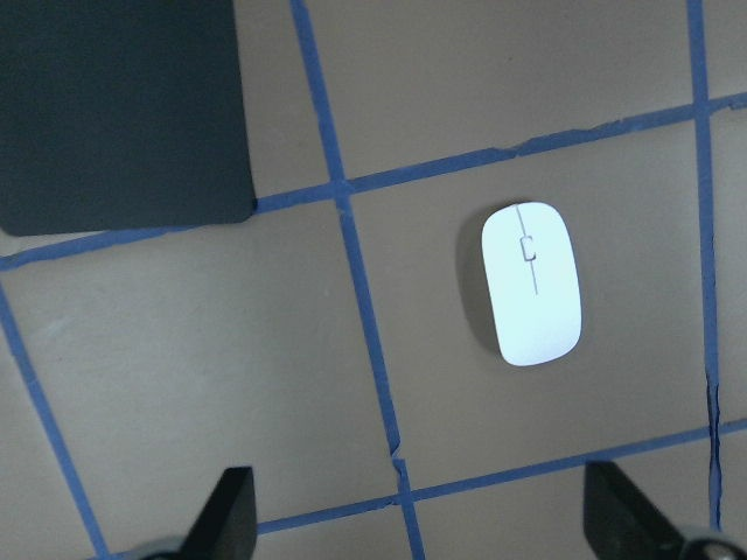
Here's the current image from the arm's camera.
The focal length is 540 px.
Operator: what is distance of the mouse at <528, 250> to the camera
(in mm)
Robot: 348 mm
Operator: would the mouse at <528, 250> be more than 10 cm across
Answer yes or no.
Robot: No
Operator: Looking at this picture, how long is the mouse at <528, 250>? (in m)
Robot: 0.11 m
